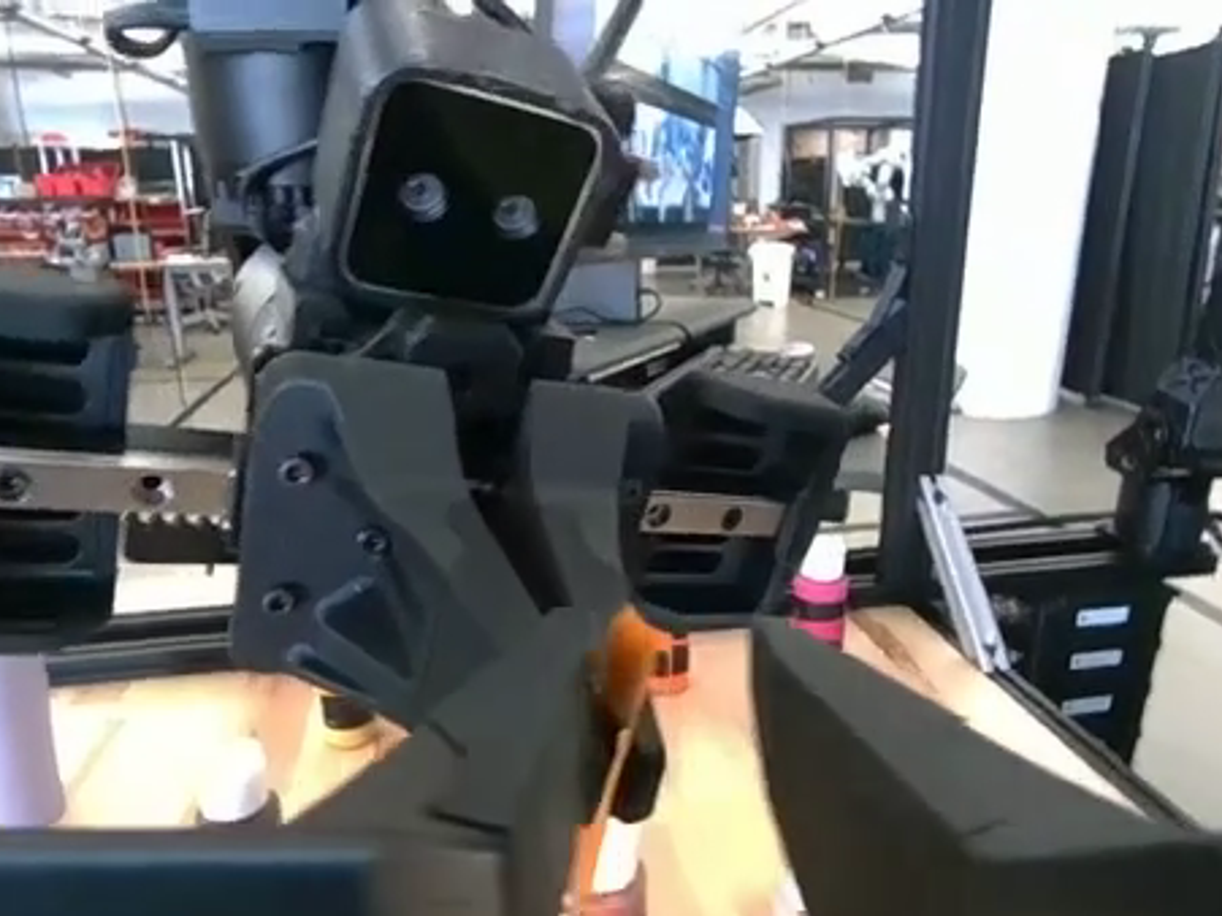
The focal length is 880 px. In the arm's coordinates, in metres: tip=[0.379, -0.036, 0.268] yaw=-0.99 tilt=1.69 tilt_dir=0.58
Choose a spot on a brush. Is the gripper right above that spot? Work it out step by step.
Brush: pixel (629, 659)
Spot straight below the gripper: (669, 752)
Error right in the image: about -0.005 m
Error up in the image: about 0.009 m
Image right, in the arm's axes = (cos(yaw), sin(yaw)) = (cos(-0.99), sin(-0.99)) = (0.549, -0.836)
Image up, in the arm's axes = (-sin(yaw), cos(yaw)) = (0.836, 0.549)
Move = error right * image right + error up * image up = -0.005 * (0.549, -0.836) + 0.009 * (0.836, 0.549) = (0.005, 0.009) m
New position = tip + move = (0.379, -0.036) + (0.005, 0.009) = (0.384, -0.027) m
Length of the move = sqrt(0.005^2 + 0.009^2) = 0.010 m
Lined up (within 0.02 m)? 0.010 < 0.02, so yes
